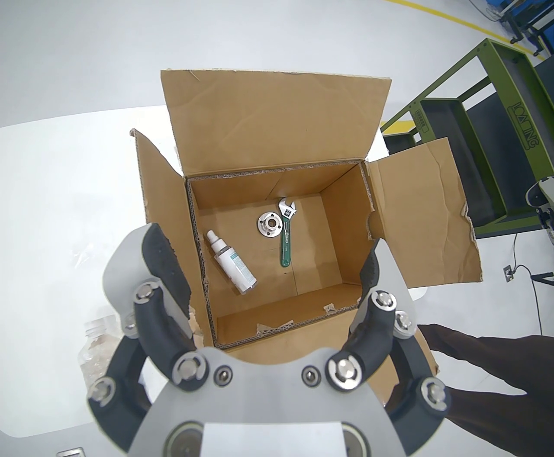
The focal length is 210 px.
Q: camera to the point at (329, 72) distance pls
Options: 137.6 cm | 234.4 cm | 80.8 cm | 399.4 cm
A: 137.6 cm
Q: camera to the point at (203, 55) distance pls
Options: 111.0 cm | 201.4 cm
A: 111.0 cm
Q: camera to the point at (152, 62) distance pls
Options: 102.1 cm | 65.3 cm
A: 102.1 cm
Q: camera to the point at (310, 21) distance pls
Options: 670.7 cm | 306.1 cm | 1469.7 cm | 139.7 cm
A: 139.7 cm
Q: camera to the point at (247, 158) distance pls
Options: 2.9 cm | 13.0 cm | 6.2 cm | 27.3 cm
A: 27.3 cm
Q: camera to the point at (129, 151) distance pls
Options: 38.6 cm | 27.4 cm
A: 38.6 cm
